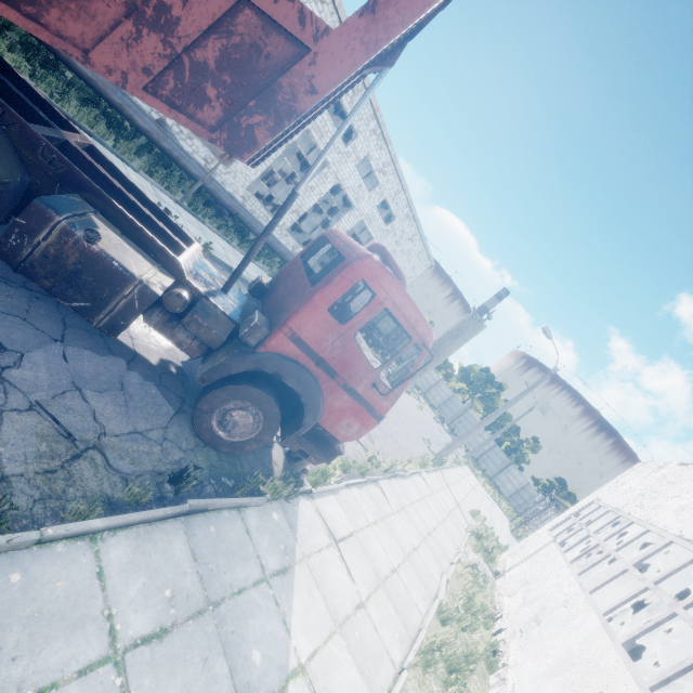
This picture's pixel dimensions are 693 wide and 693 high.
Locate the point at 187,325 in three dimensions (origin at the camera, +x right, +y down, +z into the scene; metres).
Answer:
(-2.17, -0.29, 4.75)

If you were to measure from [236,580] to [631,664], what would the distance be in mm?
6344

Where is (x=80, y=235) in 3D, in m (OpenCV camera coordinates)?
(-2.74, -1.14, 3.57)

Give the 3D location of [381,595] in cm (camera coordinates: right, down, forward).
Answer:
(65, 460, 641)

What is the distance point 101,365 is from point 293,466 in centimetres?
382

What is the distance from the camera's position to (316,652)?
14.3ft

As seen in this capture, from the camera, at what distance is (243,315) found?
18.1 ft

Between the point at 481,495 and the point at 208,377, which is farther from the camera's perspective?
the point at 481,495

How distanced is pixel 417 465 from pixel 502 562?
571 cm

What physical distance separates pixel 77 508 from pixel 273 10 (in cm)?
483

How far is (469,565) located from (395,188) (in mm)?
25913

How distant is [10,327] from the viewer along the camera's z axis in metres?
3.96

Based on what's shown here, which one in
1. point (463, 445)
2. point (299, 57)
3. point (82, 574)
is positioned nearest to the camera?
point (82, 574)

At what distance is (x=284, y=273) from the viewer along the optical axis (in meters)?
6.54

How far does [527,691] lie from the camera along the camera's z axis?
6.41 m

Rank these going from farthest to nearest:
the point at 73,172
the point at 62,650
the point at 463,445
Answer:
the point at 463,445 > the point at 73,172 > the point at 62,650

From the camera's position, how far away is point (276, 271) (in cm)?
2017

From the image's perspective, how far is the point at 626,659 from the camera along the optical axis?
18.4 feet

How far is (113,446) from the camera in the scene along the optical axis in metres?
3.98

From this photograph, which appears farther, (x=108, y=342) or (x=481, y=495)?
(x=481, y=495)

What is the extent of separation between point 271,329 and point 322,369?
907 mm

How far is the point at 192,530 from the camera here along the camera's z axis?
13.4 feet

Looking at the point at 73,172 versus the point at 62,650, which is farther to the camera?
the point at 73,172
